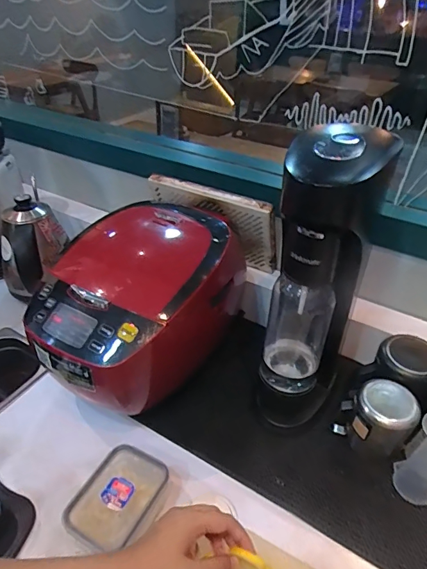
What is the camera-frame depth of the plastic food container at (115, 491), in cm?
52.9
